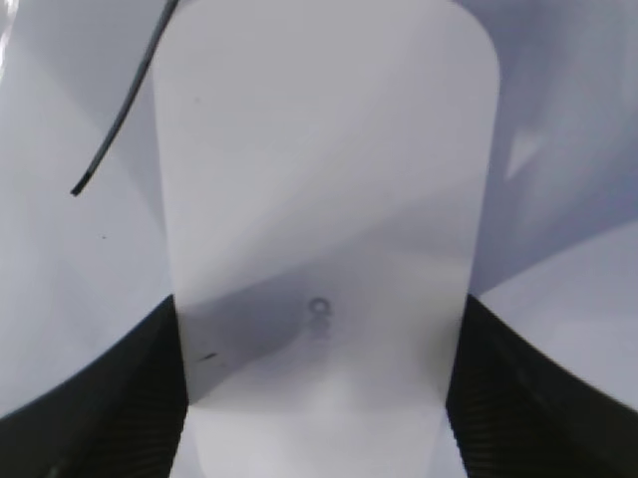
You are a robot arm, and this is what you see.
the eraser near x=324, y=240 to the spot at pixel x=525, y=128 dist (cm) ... 6.7
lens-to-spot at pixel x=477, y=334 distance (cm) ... 9.8
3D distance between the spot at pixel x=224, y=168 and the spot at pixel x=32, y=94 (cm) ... 8.2
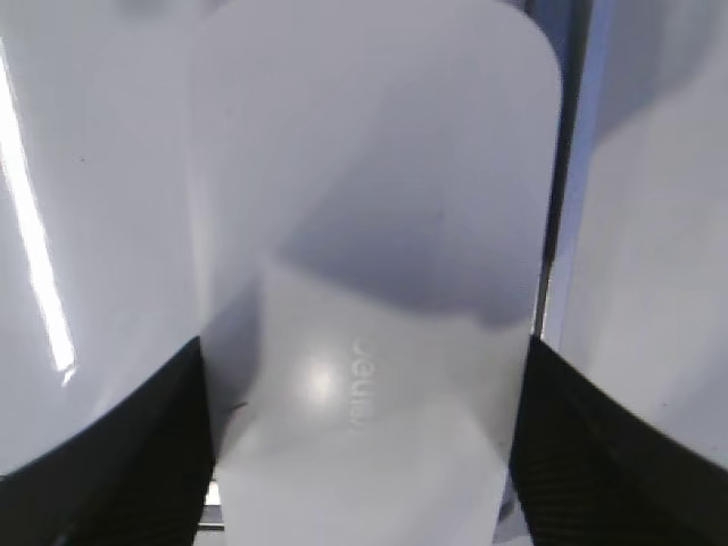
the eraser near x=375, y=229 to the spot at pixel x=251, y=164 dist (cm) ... 2.2
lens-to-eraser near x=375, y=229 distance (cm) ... 9.2
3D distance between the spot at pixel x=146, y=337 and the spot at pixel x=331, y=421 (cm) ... 8.9
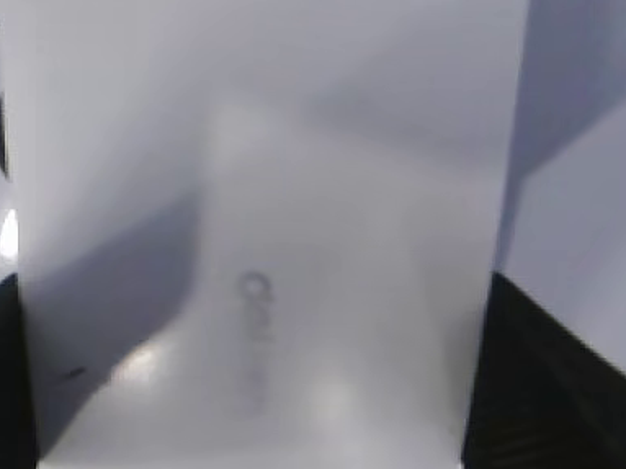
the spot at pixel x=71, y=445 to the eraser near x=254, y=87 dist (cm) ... 5.8
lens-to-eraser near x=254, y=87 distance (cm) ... 9.1
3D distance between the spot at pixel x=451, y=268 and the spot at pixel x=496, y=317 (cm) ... 0.8
